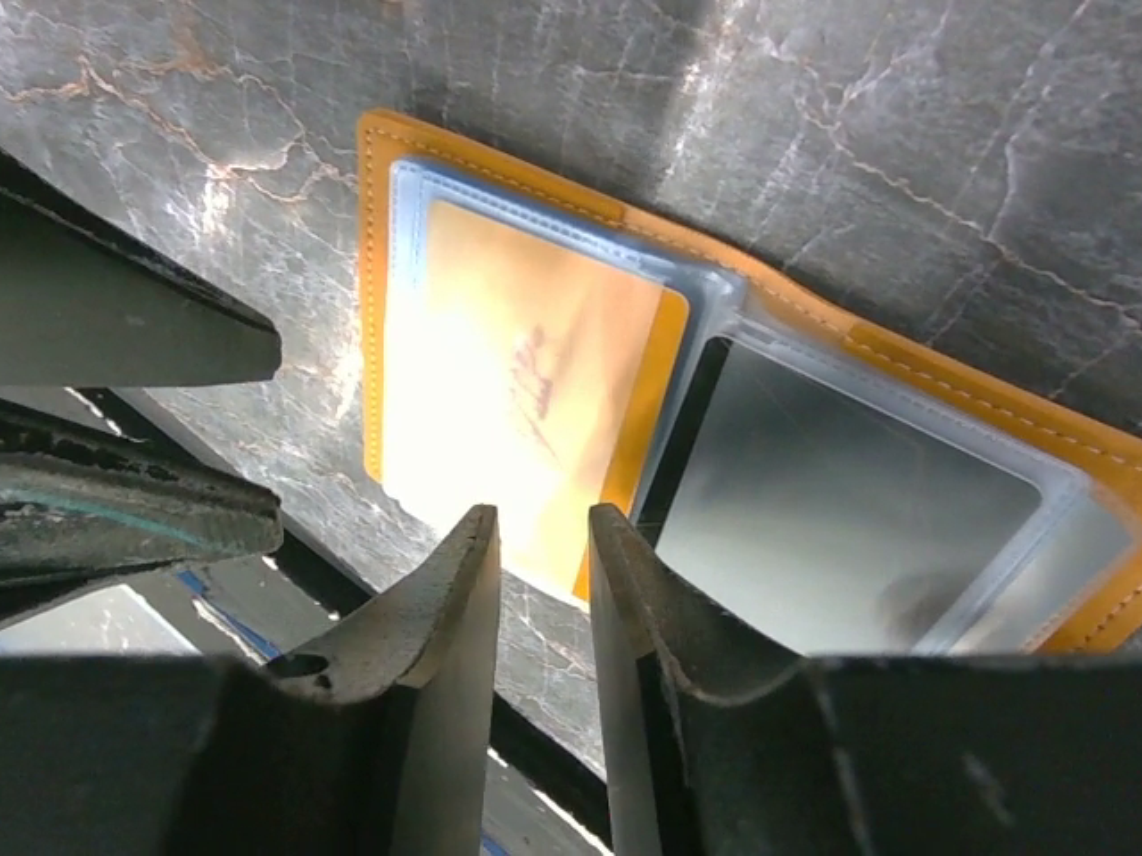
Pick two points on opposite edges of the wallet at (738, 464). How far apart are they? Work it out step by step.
True size: about 15.8 cm
Edges: (361, 290), (1119, 640)
Apparent size = sqrt((1119 - 361)^2 + (640 - 290)^2) = 835 px
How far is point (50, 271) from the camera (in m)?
0.121
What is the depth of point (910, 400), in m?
0.114
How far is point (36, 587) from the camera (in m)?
0.118
